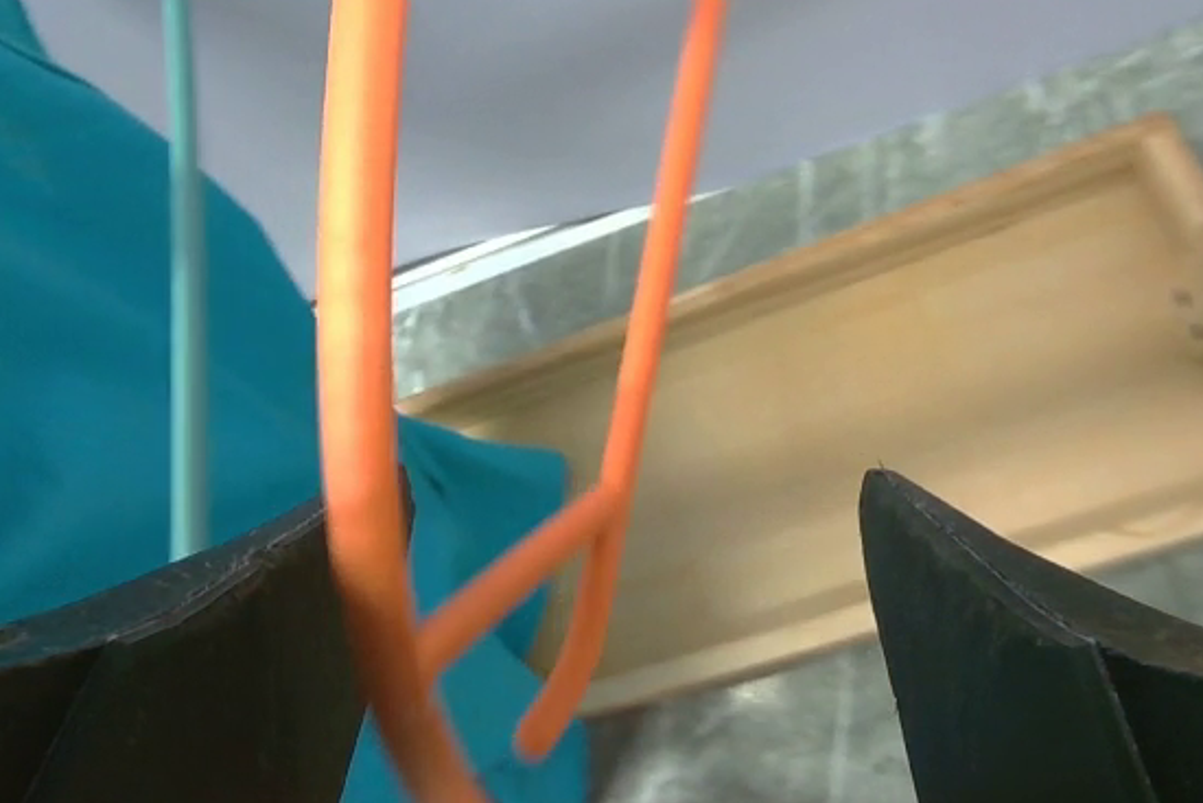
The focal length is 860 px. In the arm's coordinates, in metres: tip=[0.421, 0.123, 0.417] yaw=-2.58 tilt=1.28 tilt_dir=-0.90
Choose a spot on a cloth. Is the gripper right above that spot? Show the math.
Cloth: at (57, 250)
Spot straight below the gripper: (885, 659)
Error right in the image ~ -0.247 m
Error up in the image ~ 0.122 m
Image right, in the arm's axes = (cos(yaw), sin(yaw)) = (cos(-2.58), sin(-2.58)) = (-0.846, -0.533)
Image up, in the arm's axes = (-sin(yaw), cos(yaw)) = (0.533, -0.846)
Move = error right * image right + error up * image up = -0.247 * (-0.846, -0.533) + 0.122 * (0.533, -0.846) = (0.274, 0.028) m
New position = tip + move = (0.421, 0.123) + (0.274, 0.028) = (0.695, 0.151) m
Distance to move = sqrt(0.274**2 + 0.028**2) = 0.275 m
Lined up (within 0.02 m)? 0.275 >= 0.02, so no
